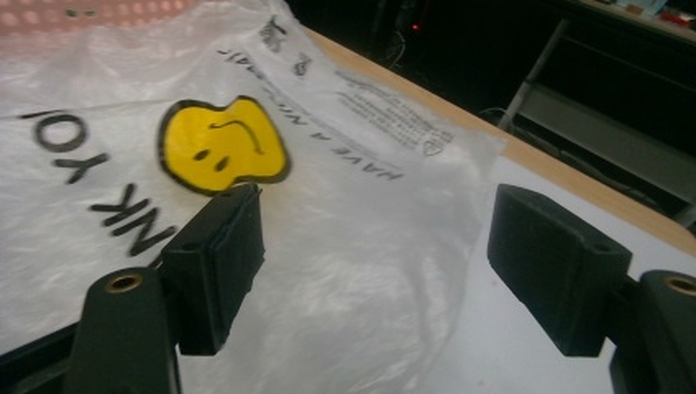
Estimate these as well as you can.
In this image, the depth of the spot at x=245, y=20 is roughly 13.0 inches.
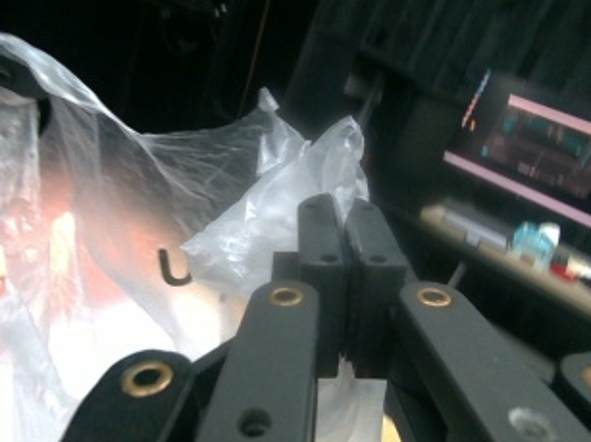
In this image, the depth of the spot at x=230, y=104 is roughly 61.6 inches.
